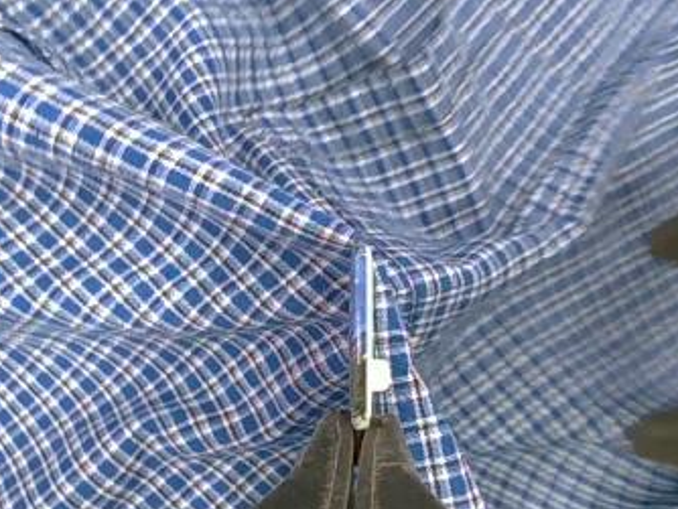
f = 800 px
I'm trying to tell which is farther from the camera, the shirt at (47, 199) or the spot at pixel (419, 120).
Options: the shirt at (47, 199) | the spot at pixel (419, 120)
the spot at pixel (419, 120)
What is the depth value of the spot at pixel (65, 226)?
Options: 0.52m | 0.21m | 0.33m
0.21m
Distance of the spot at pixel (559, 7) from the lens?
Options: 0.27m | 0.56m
0.27m
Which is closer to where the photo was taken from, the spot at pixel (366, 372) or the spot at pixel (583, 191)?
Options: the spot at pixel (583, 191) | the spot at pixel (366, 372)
the spot at pixel (366, 372)
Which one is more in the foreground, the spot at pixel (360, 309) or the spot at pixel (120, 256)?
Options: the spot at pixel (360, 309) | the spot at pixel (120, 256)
the spot at pixel (360, 309)
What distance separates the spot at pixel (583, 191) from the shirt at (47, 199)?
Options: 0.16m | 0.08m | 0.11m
0.16m
